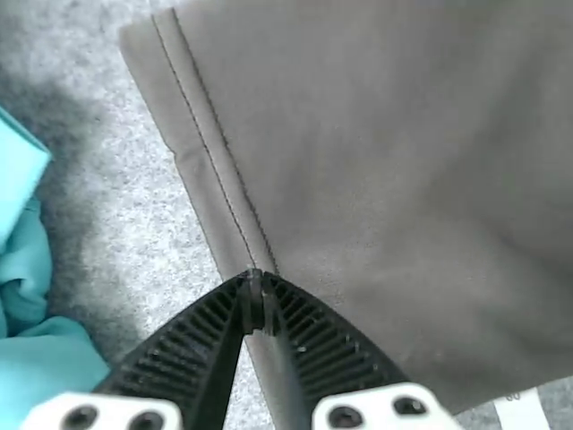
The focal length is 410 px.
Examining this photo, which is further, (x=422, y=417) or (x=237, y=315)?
(x=237, y=315)

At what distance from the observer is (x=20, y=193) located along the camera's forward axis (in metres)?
0.127

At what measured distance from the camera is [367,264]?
0.142 meters

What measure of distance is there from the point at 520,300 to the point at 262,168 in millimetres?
98

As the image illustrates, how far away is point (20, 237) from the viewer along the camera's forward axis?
13.7cm

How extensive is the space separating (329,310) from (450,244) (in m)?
0.058

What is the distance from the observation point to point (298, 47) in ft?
0.448

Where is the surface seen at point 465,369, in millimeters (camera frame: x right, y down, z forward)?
(65, 55, 143)

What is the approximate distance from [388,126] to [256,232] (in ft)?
0.186

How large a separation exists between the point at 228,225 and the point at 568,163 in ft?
0.374

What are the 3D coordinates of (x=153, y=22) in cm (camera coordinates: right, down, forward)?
(-4.2, -6.3, 13.8)

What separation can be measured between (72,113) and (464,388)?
0.169 meters

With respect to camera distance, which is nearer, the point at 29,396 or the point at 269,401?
the point at 29,396

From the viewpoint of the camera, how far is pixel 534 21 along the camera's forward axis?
13.1 centimetres

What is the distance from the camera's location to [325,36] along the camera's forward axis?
0.135 m

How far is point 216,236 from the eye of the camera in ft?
0.474

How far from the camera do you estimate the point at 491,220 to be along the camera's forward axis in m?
0.137

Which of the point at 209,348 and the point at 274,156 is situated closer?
the point at 209,348

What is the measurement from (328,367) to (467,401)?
0.288 feet

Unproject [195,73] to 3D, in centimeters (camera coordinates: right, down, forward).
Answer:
(-2.8, -4.6, 13.8)

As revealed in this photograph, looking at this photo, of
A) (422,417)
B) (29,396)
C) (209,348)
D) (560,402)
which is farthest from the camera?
(560,402)

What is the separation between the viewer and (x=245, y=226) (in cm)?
14.1

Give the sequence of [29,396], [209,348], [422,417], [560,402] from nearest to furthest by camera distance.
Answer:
1. [422,417]
2. [209,348]
3. [29,396]
4. [560,402]
